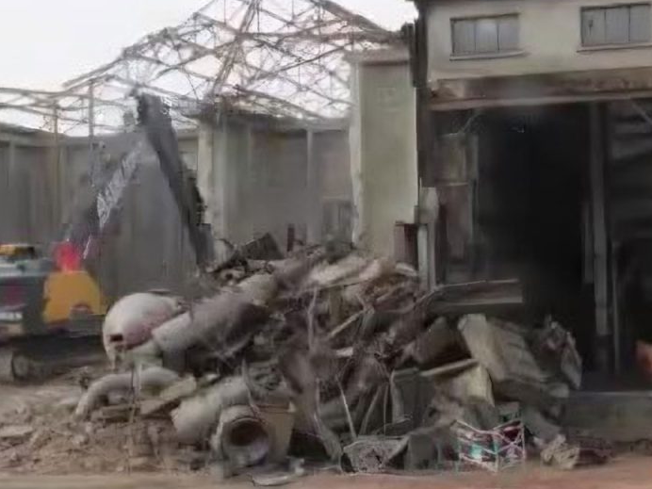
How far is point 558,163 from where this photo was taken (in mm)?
36640

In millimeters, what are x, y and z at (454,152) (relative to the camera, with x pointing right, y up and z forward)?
(3044, 2183, 30275)

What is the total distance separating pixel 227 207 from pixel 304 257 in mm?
10563

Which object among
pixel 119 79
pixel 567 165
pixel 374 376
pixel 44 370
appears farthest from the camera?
pixel 119 79

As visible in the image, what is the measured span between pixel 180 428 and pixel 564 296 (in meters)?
16.6

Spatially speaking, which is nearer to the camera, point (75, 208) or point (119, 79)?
point (75, 208)

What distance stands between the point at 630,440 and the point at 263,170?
17.7 m

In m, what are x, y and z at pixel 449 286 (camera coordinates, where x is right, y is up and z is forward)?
(2.59, -0.88, 26.65)

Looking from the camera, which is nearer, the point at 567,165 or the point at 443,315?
the point at 443,315

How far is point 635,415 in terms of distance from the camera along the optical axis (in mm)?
25352

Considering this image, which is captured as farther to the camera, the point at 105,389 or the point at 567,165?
the point at 567,165

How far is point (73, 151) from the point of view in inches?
1665

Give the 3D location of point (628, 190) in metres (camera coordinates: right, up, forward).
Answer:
(8.71, 1.54, 36.67)

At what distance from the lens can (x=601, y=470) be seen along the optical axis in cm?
2180

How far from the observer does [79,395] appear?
82.2 feet

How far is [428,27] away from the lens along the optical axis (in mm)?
30064

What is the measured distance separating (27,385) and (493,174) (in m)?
13.4

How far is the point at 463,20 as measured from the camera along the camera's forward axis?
2970cm

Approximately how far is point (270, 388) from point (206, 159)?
16.5 meters

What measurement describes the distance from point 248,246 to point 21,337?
646cm

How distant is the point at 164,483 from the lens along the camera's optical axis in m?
20.9

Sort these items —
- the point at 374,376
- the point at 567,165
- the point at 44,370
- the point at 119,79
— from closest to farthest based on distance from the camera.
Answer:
the point at 374,376 → the point at 44,370 → the point at 567,165 → the point at 119,79

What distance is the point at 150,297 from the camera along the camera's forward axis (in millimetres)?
26085
